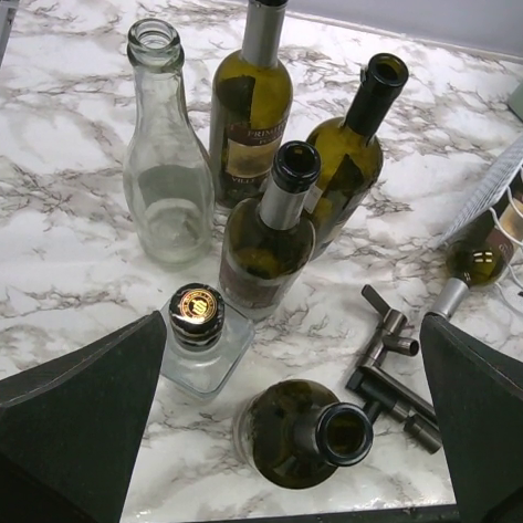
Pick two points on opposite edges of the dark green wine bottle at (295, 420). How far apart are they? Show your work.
True size ≈ 7.1 cm
Edge pixels: (276, 385), (326, 479)
Apparent size = √((326 − 276)² + (479 − 385)²) = 106 px
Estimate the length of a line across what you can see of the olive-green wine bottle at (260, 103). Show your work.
True size ≈ 7.2 cm
Edge pixels: (211, 102), (290, 105)
Apparent size = √((290 − 211)² + (105 − 102)²) = 79 px
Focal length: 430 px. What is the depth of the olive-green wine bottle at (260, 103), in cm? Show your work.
Distance from the camera = focal length × true size ÷ apparent size = 430 × 7.2 ÷ 79 = 39.2 cm
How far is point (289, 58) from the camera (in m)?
0.657
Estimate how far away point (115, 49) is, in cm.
58.8
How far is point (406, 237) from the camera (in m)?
0.601
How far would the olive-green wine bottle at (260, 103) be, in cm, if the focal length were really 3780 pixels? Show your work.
Distance from the camera = focal length × true size ÷ apparent size = 3780 × 7.2 ÷ 79 = 344.5 cm
